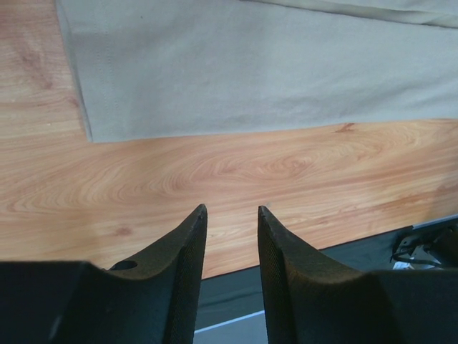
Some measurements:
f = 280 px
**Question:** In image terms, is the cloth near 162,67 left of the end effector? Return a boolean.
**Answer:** true

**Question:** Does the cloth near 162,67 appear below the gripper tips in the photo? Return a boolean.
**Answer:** false

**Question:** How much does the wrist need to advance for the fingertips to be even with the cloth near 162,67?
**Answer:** 11.8 cm

